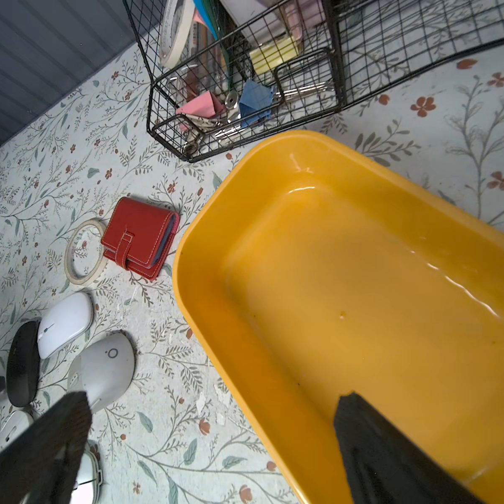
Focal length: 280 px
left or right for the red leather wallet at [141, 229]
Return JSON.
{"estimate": "left"}
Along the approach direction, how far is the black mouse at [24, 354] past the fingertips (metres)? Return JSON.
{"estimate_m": 0.235}
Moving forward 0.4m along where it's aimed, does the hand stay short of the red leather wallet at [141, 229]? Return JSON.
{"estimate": false}
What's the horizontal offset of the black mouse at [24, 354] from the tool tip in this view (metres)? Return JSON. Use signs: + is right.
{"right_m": -0.277}
